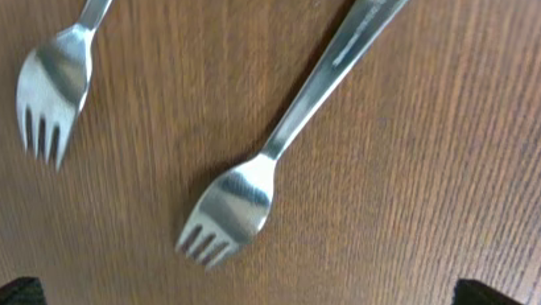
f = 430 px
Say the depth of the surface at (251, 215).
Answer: Roughly 18.0 cm.
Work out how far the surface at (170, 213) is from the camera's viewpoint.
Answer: Roughly 19.3 cm.
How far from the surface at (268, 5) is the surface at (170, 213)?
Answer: Roughly 10.1 cm.
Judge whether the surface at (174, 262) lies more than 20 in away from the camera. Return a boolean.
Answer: False
